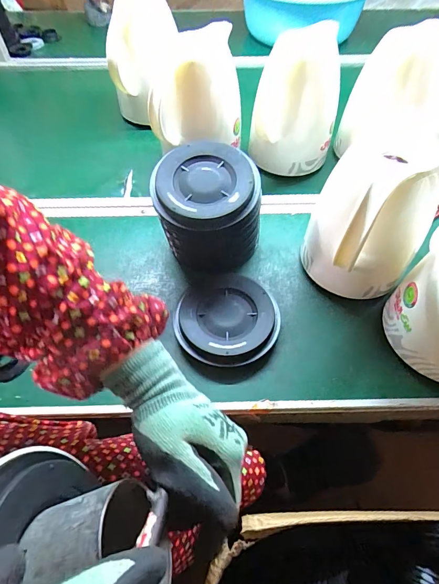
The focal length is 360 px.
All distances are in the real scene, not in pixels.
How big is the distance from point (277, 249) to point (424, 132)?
0.874ft

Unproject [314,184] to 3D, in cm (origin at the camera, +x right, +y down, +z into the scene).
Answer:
(17.8, -20.1, 67.4)

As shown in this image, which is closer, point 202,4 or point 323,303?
point 323,303

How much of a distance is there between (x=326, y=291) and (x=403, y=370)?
14.8 cm

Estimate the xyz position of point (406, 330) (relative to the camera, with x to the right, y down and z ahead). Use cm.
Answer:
(23.1, 4.7, 44.5)

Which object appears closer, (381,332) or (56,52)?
(381,332)

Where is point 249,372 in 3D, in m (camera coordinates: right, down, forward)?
(0.039, 0.105, 0.468)

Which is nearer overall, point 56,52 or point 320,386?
point 320,386

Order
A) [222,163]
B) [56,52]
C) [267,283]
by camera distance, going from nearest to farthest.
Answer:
[222,163], [267,283], [56,52]

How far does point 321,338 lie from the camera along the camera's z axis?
0.50 meters

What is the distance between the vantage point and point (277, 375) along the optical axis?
0.47 meters

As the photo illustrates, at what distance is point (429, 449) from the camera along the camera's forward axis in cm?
79.5

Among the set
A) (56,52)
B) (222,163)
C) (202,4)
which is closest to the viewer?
(222,163)

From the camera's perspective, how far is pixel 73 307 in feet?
0.88

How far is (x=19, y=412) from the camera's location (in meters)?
0.43

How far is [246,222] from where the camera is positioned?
479 mm

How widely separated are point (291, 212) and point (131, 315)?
17.07 inches

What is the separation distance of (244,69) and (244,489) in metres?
0.91

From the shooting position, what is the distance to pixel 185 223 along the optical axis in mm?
463

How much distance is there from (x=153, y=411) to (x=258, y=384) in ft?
0.68

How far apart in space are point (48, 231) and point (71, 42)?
852 millimetres

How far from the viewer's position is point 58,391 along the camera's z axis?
0.948 feet

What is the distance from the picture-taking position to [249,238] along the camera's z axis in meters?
0.53
